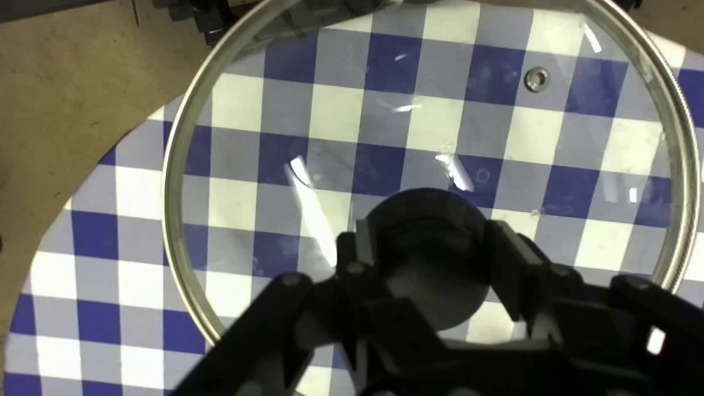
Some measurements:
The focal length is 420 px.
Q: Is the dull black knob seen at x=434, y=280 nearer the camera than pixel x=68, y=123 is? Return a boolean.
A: True
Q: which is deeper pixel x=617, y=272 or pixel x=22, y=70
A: Pixel x=22, y=70.
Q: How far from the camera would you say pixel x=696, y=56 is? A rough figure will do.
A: 32 centimeters.
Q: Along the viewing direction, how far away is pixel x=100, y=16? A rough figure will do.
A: 104 centimeters.
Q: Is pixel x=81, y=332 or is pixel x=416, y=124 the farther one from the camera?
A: Pixel x=81, y=332.
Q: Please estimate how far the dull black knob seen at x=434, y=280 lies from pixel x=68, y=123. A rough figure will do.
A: 125 centimeters.
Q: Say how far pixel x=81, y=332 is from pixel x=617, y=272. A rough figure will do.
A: 50 centimeters.
